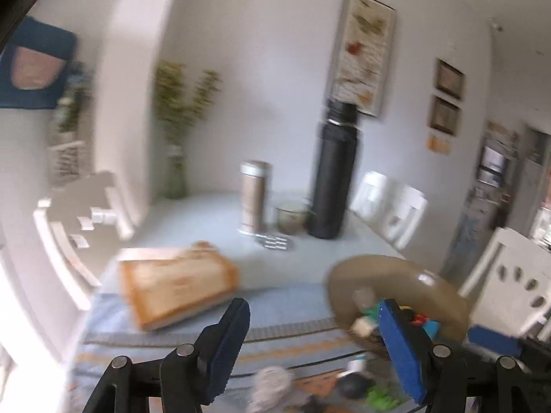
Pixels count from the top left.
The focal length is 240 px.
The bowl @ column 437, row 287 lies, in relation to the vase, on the right side of it in the image.
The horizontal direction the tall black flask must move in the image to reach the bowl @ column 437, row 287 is right.
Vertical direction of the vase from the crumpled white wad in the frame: up
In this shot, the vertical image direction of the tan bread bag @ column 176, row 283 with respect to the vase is down.
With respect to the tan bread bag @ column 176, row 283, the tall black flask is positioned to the right in the frame.
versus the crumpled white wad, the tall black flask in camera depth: farther
